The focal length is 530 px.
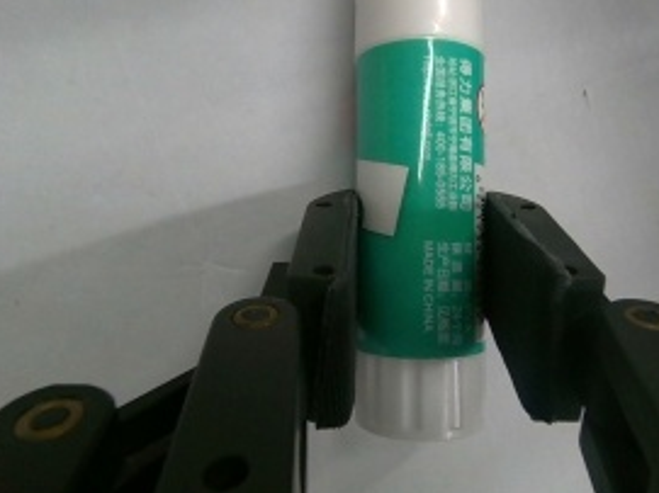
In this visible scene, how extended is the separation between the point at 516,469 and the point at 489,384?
0.03 m

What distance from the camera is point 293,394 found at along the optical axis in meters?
0.06

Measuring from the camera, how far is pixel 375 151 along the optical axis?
0.287ft

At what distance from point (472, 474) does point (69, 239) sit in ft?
0.34

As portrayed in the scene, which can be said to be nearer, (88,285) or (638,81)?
(88,285)

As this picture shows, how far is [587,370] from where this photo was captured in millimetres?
72

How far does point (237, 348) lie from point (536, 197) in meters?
0.10

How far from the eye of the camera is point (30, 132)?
0.09m

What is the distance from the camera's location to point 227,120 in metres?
0.10

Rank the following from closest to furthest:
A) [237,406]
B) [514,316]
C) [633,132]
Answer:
[237,406]
[514,316]
[633,132]

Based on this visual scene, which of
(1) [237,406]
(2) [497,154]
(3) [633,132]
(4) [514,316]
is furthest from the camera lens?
(3) [633,132]

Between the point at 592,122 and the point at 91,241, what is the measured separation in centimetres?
13.6

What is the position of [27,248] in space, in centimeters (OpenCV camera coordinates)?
(-4.8, 0.0, 8.9)

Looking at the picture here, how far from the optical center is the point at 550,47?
14.3 centimetres

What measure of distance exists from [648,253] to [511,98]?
7.3 cm

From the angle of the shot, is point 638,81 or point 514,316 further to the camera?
point 638,81

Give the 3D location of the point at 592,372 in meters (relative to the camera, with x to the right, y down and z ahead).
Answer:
(0.037, 0.018, 0.071)

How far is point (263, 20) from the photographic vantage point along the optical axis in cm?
10.6

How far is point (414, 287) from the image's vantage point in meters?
0.09

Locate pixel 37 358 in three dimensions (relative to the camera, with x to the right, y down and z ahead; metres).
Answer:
(-0.046, 0.018, 0.089)

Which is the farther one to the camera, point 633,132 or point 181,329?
point 633,132

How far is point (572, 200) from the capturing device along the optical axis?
0.474 ft

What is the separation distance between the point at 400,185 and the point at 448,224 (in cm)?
1.0
